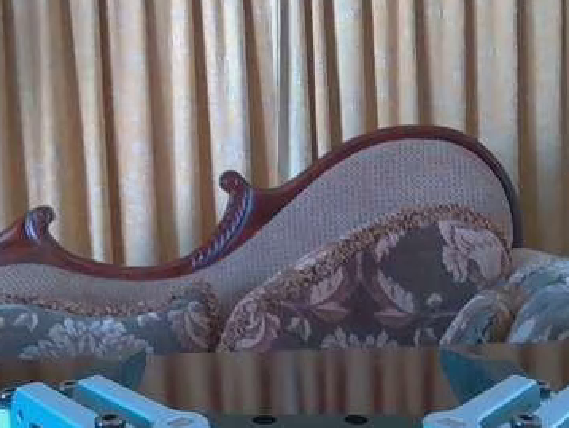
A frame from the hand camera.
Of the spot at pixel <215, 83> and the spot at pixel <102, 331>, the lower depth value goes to the spot at pixel <102, 331>.
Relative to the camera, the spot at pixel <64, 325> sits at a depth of 1.53 m.
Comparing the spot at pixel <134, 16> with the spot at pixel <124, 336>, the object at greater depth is the spot at pixel <134, 16>.
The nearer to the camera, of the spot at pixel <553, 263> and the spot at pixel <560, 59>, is the spot at pixel <553, 263>.
